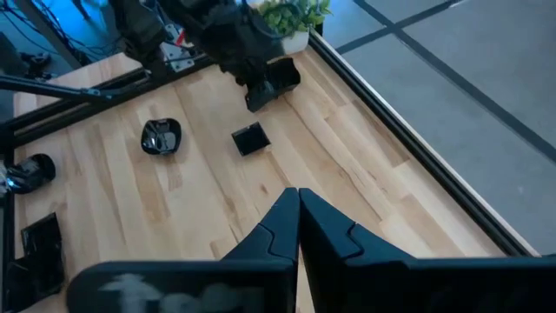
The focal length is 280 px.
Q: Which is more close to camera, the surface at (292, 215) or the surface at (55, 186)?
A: The surface at (292, 215)
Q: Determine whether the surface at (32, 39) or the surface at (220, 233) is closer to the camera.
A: The surface at (220, 233)
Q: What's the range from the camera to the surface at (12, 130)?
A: ~64 cm
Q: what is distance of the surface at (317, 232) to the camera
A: ~8 cm
